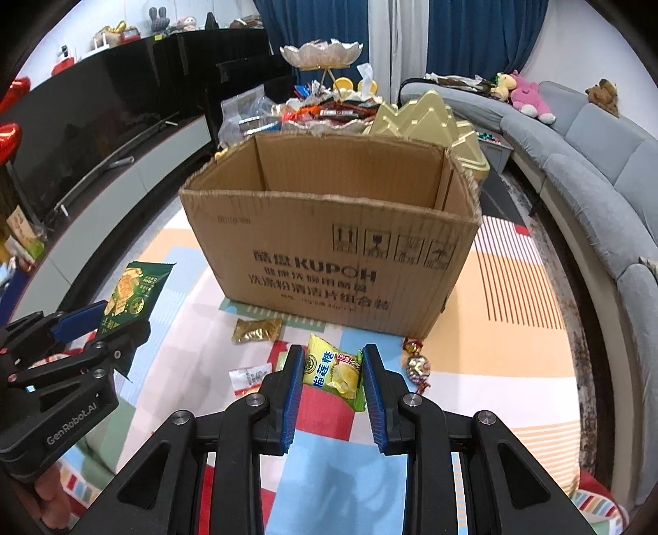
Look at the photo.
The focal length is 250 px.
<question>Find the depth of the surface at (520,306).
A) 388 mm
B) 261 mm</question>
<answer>B)</answer>
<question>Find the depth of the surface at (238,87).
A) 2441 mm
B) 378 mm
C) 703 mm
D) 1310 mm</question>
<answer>D)</answer>
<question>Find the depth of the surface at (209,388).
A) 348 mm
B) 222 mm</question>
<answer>B)</answer>
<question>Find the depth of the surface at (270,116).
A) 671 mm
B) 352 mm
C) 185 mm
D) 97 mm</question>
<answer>B)</answer>
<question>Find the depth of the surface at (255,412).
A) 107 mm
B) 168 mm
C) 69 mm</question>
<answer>C)</answer>
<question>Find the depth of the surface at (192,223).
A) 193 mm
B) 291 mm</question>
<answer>A)</answer>
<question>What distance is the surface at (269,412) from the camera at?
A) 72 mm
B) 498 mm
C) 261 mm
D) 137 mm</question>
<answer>A)</answer>
